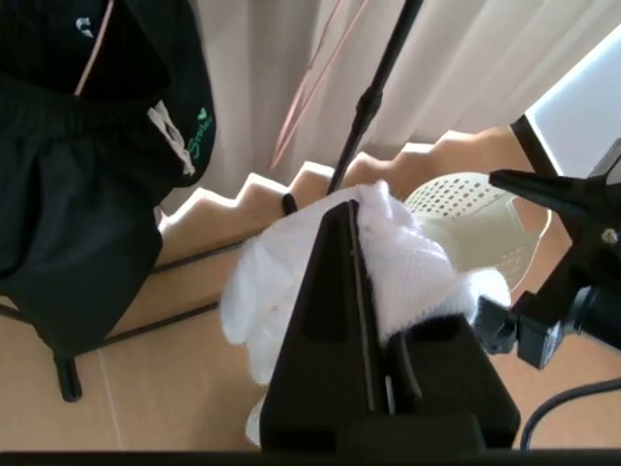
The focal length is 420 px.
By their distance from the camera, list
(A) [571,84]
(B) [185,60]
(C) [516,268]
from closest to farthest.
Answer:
(B) [185,60] → (C) [516,268] → (A) [571,84]

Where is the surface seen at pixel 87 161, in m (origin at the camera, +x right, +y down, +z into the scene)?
(-0.210, -0.068, 0.410)

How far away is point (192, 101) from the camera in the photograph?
0.702 metres

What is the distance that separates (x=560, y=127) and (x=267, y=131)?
3.643ft

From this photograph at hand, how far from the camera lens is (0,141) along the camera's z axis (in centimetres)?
32.6

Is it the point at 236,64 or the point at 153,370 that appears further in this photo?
the point at 153,370

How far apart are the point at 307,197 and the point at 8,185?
3.863ft

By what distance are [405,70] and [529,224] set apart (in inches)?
26.82

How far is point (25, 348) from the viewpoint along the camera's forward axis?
48.00 inches

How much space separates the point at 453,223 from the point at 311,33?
896 mm

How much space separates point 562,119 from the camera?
1.512 m

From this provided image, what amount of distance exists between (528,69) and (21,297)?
56.09 inches

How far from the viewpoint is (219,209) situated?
144.0 centimetres

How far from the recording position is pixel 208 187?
135.2cm

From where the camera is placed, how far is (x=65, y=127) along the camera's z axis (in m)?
0.374

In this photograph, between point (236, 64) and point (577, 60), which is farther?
point (577, 60)

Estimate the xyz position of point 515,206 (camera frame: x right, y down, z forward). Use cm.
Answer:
(63.0, -8.3, 127.0)

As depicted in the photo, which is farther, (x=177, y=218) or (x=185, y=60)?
(x=177, y=218)

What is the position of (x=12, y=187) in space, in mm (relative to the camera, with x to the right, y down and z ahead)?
(-234, -36, 343)

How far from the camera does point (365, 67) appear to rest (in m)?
1.017

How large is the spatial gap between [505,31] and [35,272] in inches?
44.09

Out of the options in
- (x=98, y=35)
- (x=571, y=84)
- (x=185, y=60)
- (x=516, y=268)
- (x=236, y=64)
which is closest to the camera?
(x=98, y=35)

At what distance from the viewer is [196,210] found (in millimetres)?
1426
